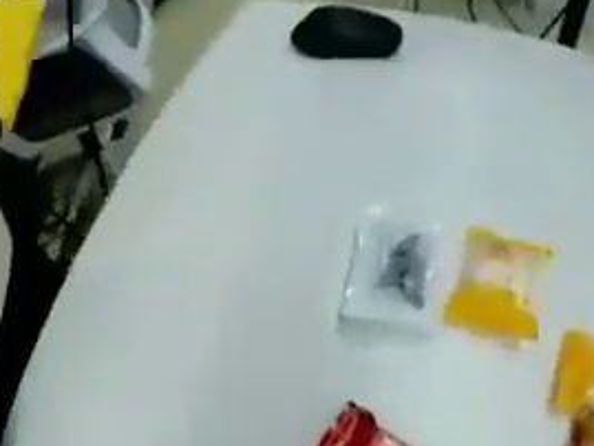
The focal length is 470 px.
- real distance the point at <292, 36> to the table at pixel <210, 272>: 248 millimetres
- the table at pixel <210, 272> camera distance: 274 millimetres
- viewer distance to the point at <51, 160>: 1397 millimetres
- depth at the point at <482, 418>: 208 millimetres
- dist the point at <493, 433> to the point at <164, 49>: 2032 millimetres
